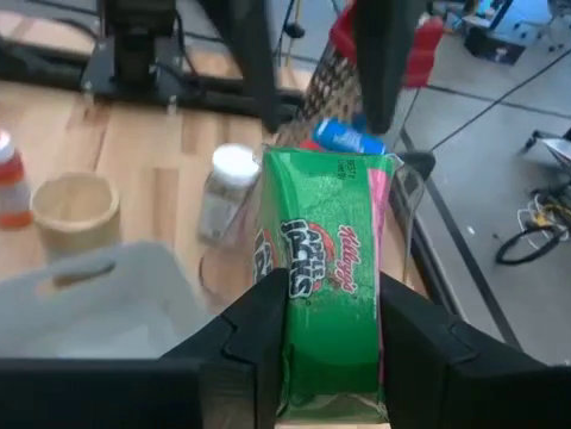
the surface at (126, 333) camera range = 0.335 m
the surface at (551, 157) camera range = 2.691 m
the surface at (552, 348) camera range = 1.550 m
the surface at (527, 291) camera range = 1.737 m
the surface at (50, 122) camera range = 0.481 m
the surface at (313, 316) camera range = 0.088 m
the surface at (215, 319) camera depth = 0.073 m
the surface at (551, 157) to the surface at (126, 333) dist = 3.162 m
